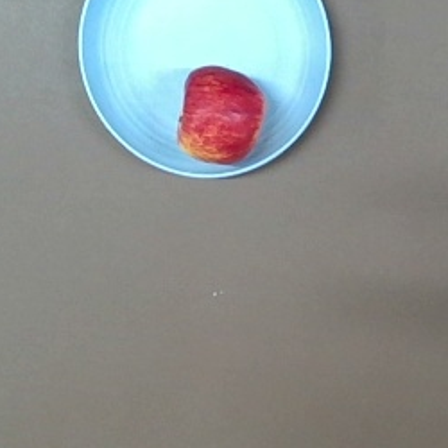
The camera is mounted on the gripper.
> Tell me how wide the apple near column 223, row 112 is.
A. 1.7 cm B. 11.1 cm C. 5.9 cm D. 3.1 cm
C
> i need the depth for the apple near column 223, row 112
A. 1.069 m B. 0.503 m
B
